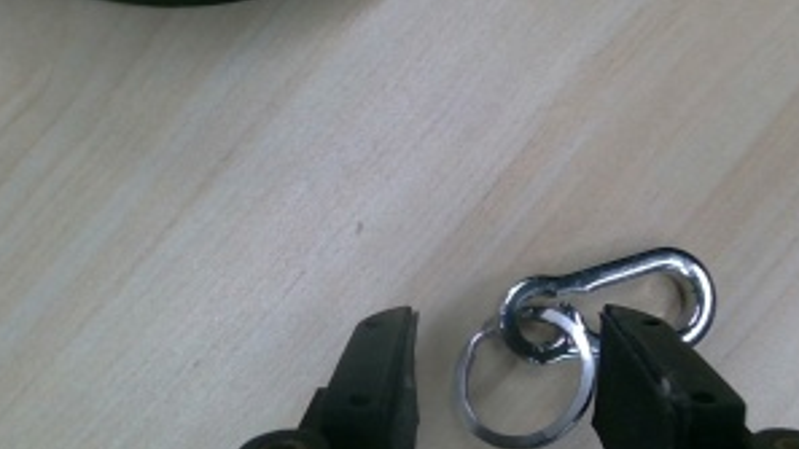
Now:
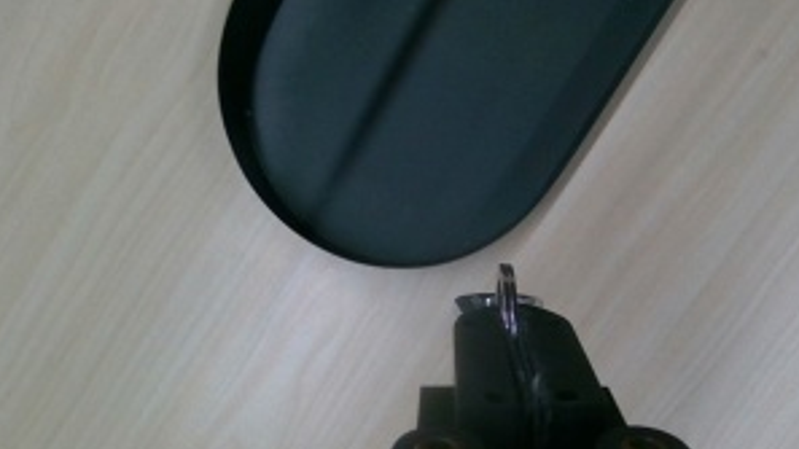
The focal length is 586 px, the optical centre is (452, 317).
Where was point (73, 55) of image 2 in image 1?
out of view
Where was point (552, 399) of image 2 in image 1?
on the gripper
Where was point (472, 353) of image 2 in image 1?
on the gripper
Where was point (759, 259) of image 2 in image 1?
out of view
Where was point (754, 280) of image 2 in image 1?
out of view
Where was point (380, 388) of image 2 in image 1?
[19, 283]
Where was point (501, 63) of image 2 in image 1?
out of view
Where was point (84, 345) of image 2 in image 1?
out of view
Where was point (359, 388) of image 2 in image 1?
out of view
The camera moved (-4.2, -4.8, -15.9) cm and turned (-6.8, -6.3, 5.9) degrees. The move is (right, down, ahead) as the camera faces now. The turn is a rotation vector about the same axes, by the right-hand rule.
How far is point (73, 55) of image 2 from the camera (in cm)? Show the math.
Match in image 1: out of view, so can't triangulate
Depth by eye: about 26.9 cm
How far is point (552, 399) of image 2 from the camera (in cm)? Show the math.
Match in image 1: it moves with the camera, so can't triangulate
Depth by eye: about 8.3 cm
